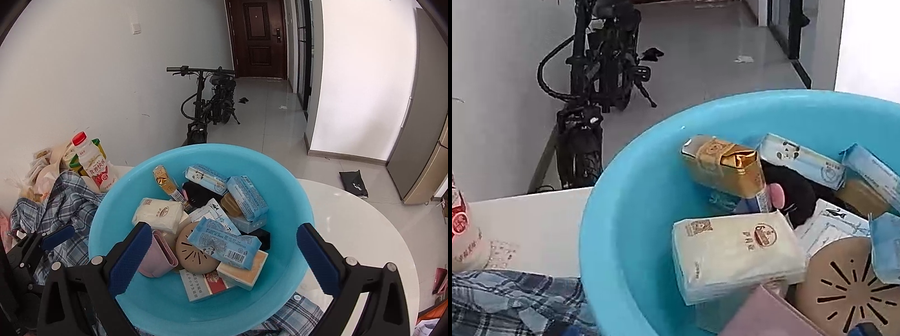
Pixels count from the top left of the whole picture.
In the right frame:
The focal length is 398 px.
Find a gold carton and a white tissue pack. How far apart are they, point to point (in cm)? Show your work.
Gold carton: at (719, 164), depth ≈ 25.0 cm
White tissue pack: at (736, 254), depth ≈ 23.1 cm
Difference in the image plane ≈ 5.6 cm
Depth difference = 25.0 - 23.1 = 1.9 cm
Total distance = √(difference in the image plane² + depth difference²) = √(5.6² + 1.9²) = 5.9 cm
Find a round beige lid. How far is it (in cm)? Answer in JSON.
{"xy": [855, 299], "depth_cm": 23.0}
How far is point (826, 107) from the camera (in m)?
0.287
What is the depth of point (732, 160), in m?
0.246
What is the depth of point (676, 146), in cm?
27.2
